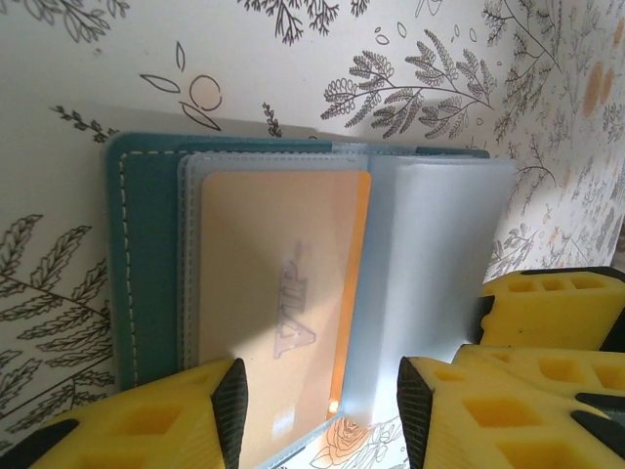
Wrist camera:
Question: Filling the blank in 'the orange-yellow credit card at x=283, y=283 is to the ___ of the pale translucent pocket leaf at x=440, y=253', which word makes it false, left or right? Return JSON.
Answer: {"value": "right"}

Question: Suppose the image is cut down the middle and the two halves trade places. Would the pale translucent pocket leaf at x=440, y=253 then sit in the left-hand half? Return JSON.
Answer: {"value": "yes"}

